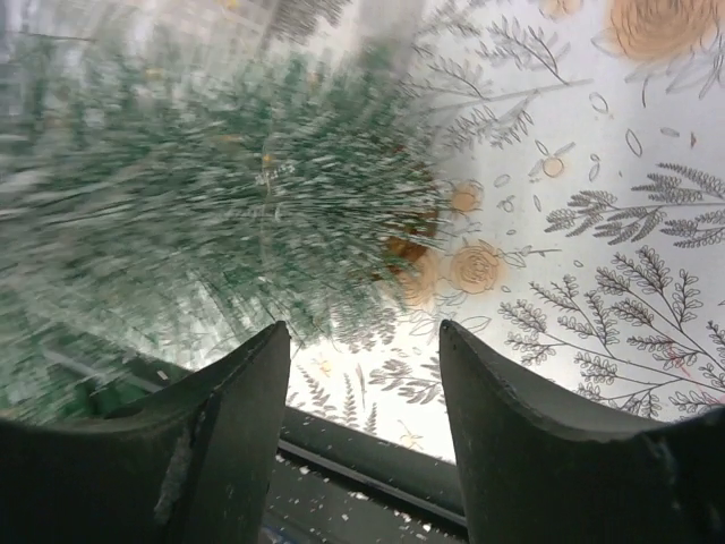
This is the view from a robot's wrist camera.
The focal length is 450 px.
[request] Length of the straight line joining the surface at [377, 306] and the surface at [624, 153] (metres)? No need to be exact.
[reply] 0.15 m.
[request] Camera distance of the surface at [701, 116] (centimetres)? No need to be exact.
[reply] 18 cm.
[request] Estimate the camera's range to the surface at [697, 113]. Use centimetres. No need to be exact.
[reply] 18 cm.
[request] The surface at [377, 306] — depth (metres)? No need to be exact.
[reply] 0.28 m.
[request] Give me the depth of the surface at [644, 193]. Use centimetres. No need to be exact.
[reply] 20 cm.
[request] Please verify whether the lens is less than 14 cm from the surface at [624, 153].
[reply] Nope.
